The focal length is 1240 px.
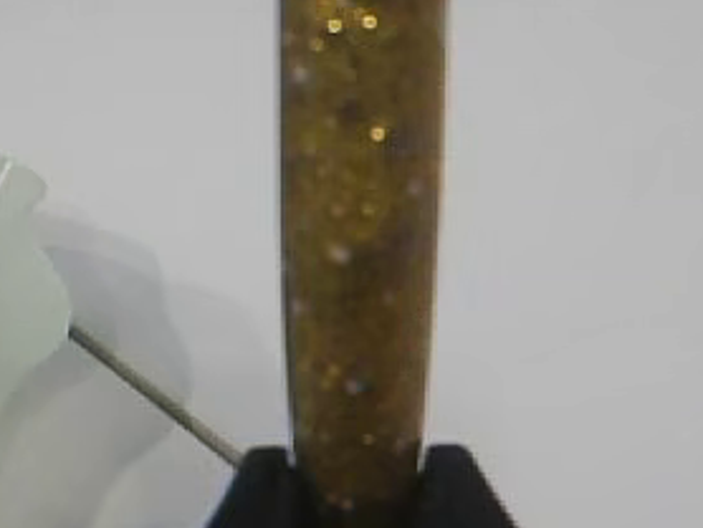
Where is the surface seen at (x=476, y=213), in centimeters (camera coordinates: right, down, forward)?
(4.1, -1.7, 40.5)

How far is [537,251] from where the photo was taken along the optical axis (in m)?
0.38

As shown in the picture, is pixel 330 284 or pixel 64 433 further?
pixel 64 433

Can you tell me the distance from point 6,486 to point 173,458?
4.5 cm

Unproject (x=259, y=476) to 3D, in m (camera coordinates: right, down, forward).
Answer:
(-0.008, 0.018, 0.109)

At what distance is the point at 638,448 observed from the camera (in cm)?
31.1

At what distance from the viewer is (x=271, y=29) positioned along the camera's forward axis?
54.9cm

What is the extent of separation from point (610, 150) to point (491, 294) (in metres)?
0.09

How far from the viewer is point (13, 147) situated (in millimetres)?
491

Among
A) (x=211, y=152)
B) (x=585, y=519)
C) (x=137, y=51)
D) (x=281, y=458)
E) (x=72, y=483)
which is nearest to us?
(x=281, y=458)

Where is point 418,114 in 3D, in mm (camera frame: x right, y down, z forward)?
(5, -12, 96)

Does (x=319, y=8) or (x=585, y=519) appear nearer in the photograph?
(x=319, y=8)

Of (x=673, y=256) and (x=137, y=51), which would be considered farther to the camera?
(x=137, y=51)

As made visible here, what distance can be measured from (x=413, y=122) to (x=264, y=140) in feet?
1.23

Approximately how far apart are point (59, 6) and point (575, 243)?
1.077ft

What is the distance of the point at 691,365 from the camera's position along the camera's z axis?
33.2 cm

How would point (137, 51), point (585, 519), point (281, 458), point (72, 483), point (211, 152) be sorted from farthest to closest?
point (137, 51) → point (211, 152) → point (72, 483) → point (585, 519) → point (281, 458)

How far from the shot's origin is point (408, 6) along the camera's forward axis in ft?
0.30

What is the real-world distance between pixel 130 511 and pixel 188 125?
7.99 inches

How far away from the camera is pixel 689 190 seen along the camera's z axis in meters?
0.40

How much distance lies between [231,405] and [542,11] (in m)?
0.26

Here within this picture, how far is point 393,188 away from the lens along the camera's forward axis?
0.10m

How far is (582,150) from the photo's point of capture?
0.43 metres
